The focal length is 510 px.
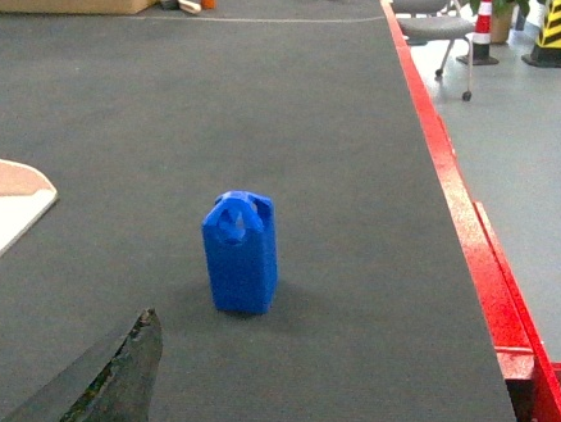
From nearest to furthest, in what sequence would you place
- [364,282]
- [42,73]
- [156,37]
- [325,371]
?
1. [325,371]
2. [364,282]
3. [42,73]
4. [156,37]

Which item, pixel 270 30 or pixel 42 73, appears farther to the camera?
pixel 270 30

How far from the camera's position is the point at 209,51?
1.138 metres

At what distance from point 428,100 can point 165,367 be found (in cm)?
65.9

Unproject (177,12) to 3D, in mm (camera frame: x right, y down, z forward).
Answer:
(-295, -574, 1520)

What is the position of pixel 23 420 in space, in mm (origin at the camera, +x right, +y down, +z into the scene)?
(-35, 29, 72)

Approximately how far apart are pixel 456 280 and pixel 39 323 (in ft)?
1.117

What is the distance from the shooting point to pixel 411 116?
789 millimetres

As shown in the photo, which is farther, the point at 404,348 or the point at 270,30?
the point at 270,30

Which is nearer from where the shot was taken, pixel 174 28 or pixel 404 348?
pixel 404 348

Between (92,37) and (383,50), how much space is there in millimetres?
691

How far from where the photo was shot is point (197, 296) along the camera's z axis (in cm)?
42.9

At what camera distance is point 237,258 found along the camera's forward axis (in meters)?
0.378

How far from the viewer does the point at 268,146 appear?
2.309 feet

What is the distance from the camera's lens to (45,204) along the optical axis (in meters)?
0.568

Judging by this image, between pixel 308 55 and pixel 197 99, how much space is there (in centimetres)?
31.7

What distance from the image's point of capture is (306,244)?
490mm

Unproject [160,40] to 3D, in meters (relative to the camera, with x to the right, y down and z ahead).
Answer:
(-0.277, -0.397, 1.226)

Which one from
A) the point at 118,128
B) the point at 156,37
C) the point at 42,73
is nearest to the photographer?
the point at 118,128

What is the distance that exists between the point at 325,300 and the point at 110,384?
34.3cm

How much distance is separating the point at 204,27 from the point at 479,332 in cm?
117.2

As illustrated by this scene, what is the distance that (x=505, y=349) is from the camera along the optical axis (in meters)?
0.369

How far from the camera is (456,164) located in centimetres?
64.5
